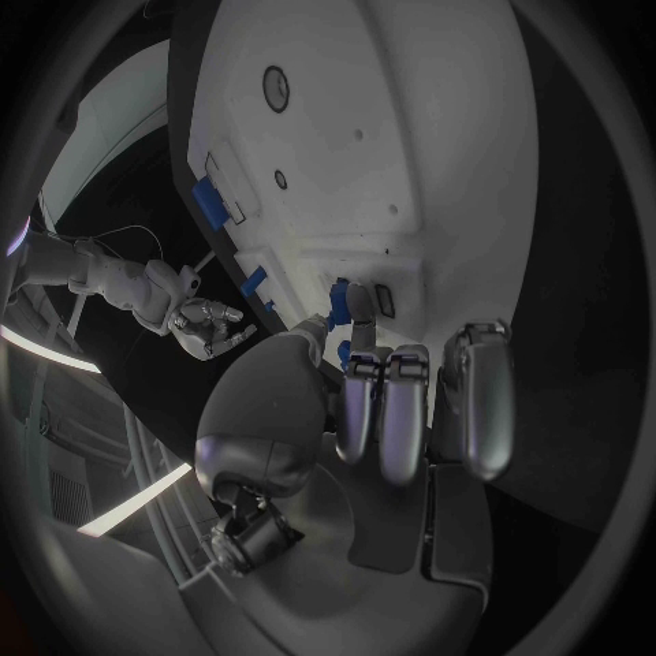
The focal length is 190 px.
### Estimate the camera's range to the surface at (335, 268).
a) 200 mm
b) 141 mm
c) 285 mm
d) 405 mm
b)

### Looking at this photo, what's the depth of the surface at (179, 335)?
a) 294 mm
b) 138 mm
a)

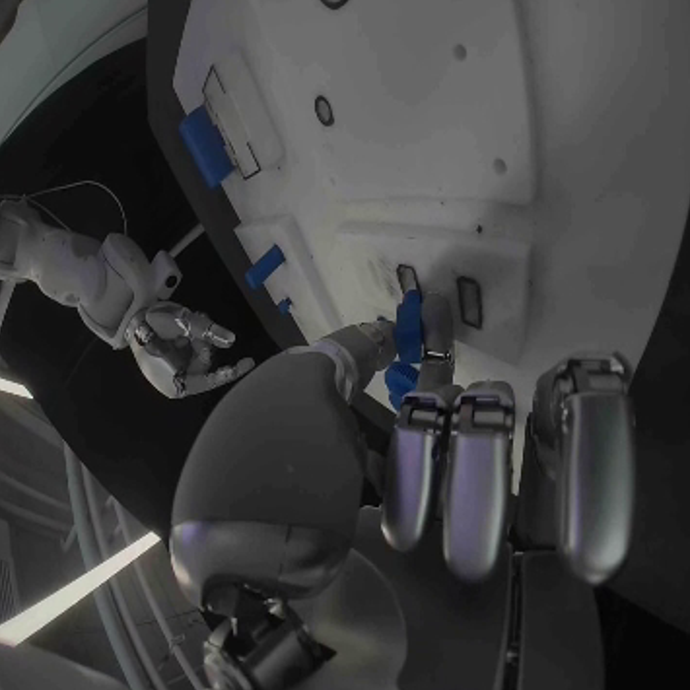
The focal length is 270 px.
### Estimate the camera's range to the surface at (321, 265).
a) 153 mm
b) 344 mm
c) 229 mm
c)

### Looking at this photo, what's the depth of the surface at (488, 366)?
a) 82 mm
b) 138 mm
c) 231 mm
b)

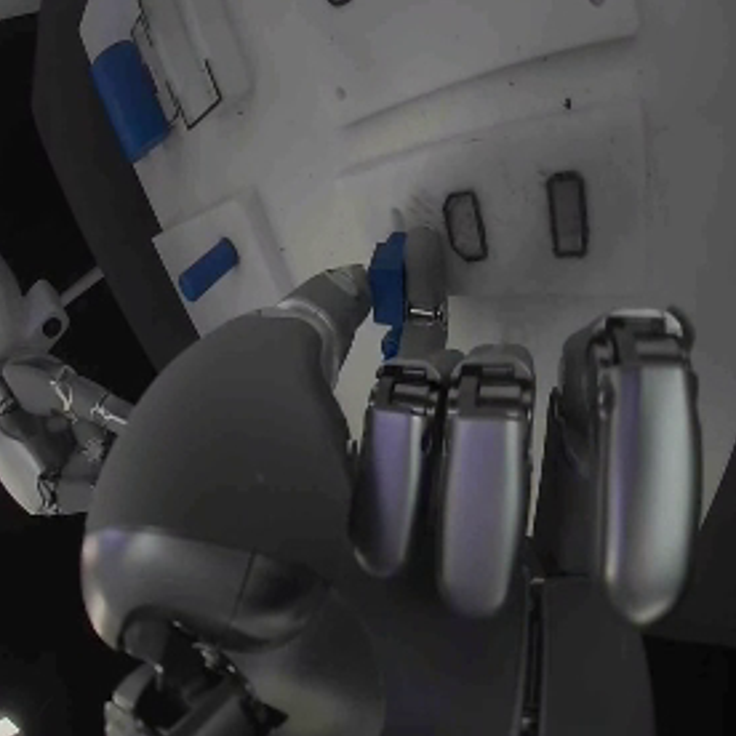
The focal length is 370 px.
### Estimate the camera's range to the surface at (649, 105).
a) 43 mm
b) 78 mm
b)

### Looking at this photo, what's the depth of the surface at (617, 41)?
a) 532 mm
b) 275 mm
c) 142 mm
d) 73 mm
d)

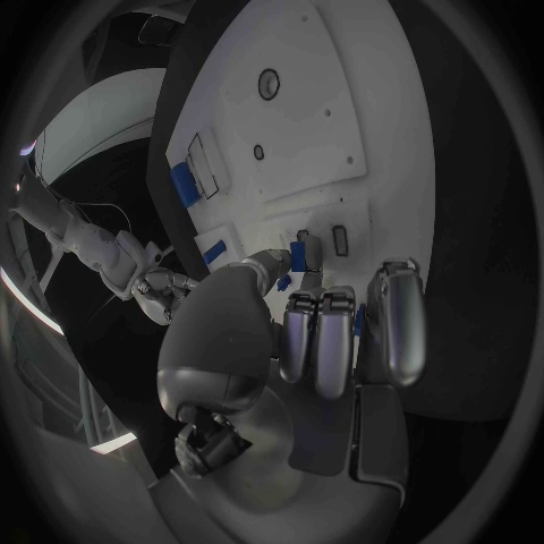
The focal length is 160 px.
### Estimate the camera's range to the surface at (171, 153).
a) 240 mm
b) 387 mm
c) 1008 mm
d) 625 mm
a)

### Looking at this photo, what's the depth of the surface at (179, 227)?
a) 245 mm
b) 426 mm
b)

